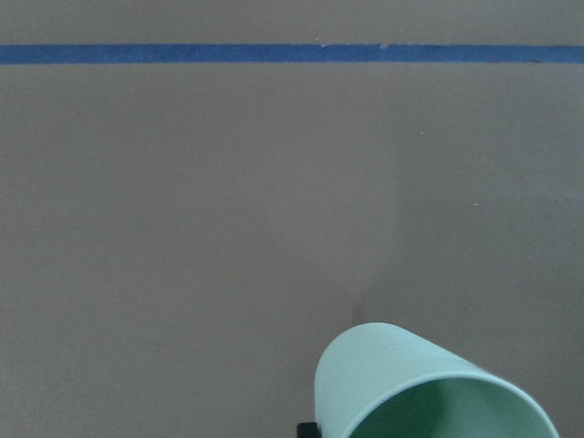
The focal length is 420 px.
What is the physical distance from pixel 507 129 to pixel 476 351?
0.127 meters

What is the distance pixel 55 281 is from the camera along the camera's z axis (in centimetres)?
22.3

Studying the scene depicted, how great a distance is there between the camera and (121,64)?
8.71 inches

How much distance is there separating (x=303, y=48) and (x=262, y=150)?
0.059m

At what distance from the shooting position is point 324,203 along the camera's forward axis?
0.231 meters

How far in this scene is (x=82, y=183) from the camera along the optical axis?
0.222 meters

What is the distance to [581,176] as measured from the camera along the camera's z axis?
0.792 ft

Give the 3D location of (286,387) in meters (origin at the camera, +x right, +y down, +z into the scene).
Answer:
(-0.003, 0.092, 0.233)

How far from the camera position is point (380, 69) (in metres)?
0.231

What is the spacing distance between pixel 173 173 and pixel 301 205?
0.231 ft

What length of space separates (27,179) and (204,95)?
0.335 feet

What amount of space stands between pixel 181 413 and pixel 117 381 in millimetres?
38

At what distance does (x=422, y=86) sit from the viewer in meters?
0.233

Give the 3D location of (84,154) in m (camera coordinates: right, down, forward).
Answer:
(-0.109, -0.035, 0.222)

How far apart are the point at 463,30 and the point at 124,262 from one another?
22.3cm

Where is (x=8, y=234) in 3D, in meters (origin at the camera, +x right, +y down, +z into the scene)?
(-0.148, 0.007, 0.220)

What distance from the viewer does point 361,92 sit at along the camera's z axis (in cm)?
23.1

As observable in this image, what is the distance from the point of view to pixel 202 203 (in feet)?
0.744

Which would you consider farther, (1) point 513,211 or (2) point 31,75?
(1) point 513,211
